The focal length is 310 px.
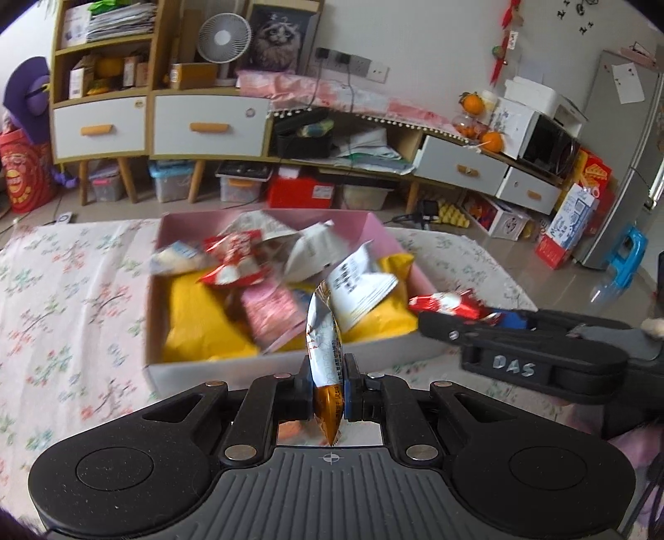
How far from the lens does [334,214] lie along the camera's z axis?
0.370 meters

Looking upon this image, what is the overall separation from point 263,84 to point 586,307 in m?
1.751

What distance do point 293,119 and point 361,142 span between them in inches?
10.83

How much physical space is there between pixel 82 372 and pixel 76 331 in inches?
1.86

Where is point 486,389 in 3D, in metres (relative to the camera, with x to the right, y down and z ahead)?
(0.152, 0.101, 0.269)

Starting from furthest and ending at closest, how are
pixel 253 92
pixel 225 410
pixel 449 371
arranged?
1. pixel 253 92
2. pixel 449 371
3. pixel 225 410

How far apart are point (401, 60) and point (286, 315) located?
130.6cm

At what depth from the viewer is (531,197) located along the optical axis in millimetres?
1269

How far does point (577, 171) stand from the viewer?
121.8 cm

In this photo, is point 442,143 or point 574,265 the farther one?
point 574,265

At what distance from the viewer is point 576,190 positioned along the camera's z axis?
1157 millimetres

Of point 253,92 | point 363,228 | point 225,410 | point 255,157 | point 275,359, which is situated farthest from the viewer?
point 255,157

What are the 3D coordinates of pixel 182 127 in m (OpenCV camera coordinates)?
(-0.465, -0.493, 0.784)

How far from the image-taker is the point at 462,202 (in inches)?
62.14

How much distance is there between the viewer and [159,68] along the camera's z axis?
26.24 inches

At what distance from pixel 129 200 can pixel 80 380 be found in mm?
1002

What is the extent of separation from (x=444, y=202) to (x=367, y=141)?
2.000ft

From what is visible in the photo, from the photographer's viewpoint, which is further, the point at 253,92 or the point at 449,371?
the point at 253,92

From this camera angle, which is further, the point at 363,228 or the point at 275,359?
the point at 363,228

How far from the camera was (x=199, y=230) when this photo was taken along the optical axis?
317mm

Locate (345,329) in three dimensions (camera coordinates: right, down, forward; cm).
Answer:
(1.1, 3.5, 26.1)

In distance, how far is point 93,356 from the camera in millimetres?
198

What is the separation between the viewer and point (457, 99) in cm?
116.3
